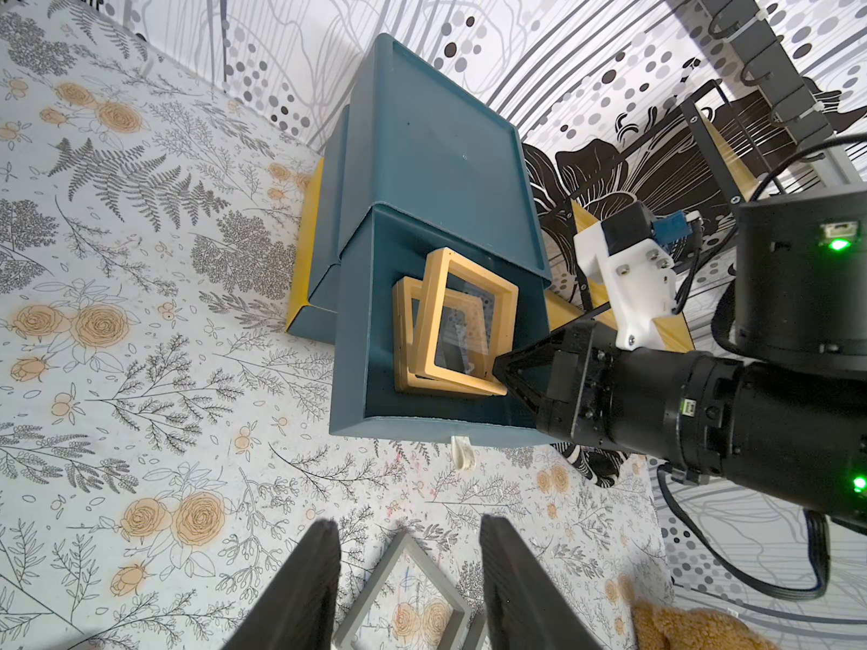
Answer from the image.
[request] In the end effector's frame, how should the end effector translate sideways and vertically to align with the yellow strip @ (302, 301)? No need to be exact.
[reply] Left by 0.10 meters; down by 0.06 meters
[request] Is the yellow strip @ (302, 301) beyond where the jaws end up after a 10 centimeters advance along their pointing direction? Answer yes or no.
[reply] Yes
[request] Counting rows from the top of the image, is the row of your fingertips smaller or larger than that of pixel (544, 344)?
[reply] Larger
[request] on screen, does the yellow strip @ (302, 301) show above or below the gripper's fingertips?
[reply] Above
